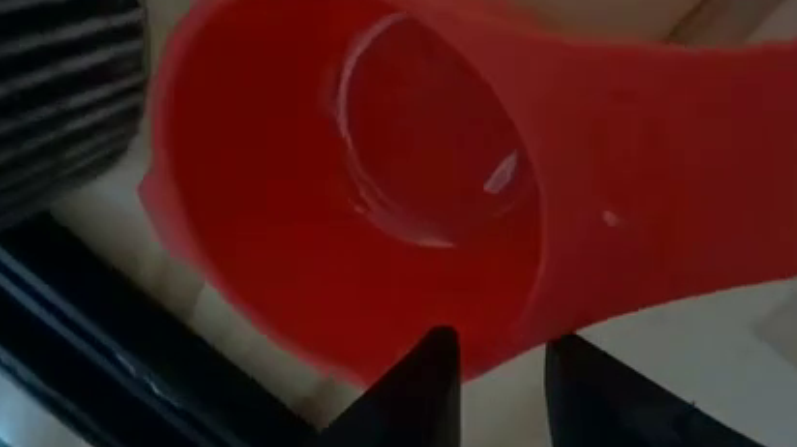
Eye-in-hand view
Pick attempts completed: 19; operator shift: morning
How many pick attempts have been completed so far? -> 19 pick attempts have been completed.
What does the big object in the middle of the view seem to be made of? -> It seems to be made of smooth, slightly shiny plastic.
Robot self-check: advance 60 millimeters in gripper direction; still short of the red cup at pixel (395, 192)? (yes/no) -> no
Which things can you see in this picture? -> Red cup-shaped scoop with handle, black ridged object, black bar, dark gripper fingers, pale surface.
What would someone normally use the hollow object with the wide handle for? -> It looks like a scoop or measuring cup, normally used for scooping or pouring things.
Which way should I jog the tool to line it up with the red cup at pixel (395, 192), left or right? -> left
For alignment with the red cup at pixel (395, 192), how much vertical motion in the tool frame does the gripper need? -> 19 millimeters up
